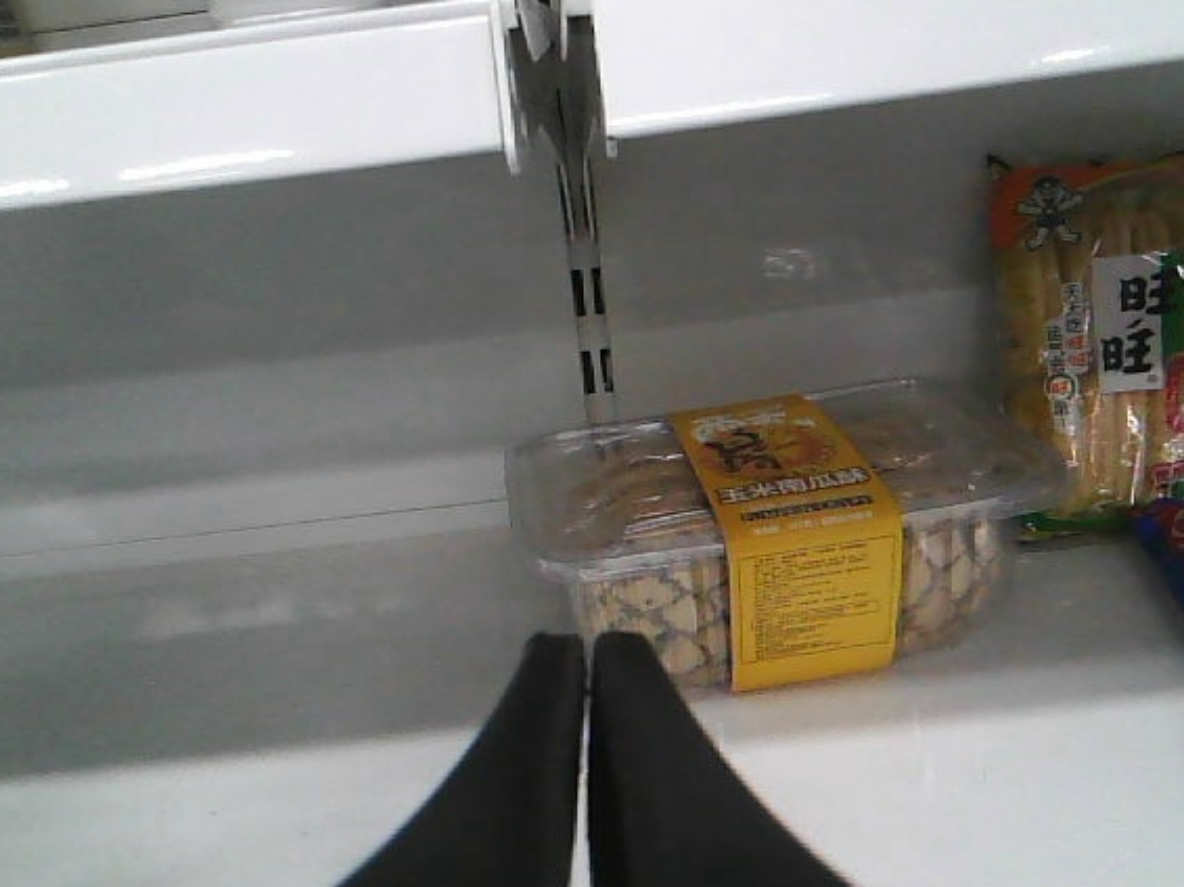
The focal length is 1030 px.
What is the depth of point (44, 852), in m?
0.440
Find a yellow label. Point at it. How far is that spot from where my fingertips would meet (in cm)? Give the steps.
Where the fingertips would meet: pixel (593, 708), depth ≈ 12.0 cm
Yellow label: pixel (810, 519), depth ≈ 42.5 cm
Forward = object depth - fingertip depth = 42.5 - 12.0 = 30.5 cm
Right of the fingertips ≈ 8.9 cm
Down from the fingertips ≈ -0.2 cm
Straight-line distance = sqrt(forward^2 + right^2 + down^2) = sqrt(30.5^2 + 8.9^2 + (-0.2)^2) = 31.8 cm
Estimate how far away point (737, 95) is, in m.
0.200
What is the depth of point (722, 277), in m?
0.594
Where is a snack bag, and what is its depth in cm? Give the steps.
Location: (1122, 373)
Opposite edges: (1116, 165), (1142, 502)
Size in pixels = sqrt((1142 - 1116)^2 + (502 - 165)^2) = 338 px
Actual size ≈ 17.6 cm
Distance = focal length * actual size / size in pixels = 1030 * 17.6 / 338 = 53.6 cm
